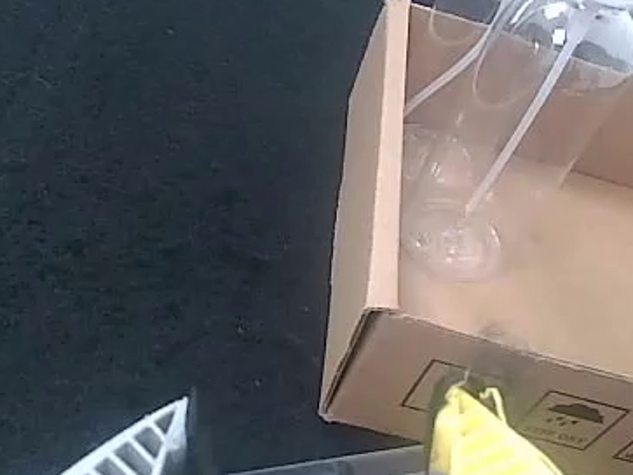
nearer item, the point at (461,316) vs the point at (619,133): The point at (461,316)
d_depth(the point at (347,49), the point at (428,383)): 161 millimeters
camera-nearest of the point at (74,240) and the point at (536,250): The point at (74,240)
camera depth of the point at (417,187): 310 millimeters
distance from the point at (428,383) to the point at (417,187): 119 millimeters
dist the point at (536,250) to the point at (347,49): 129 millimeters
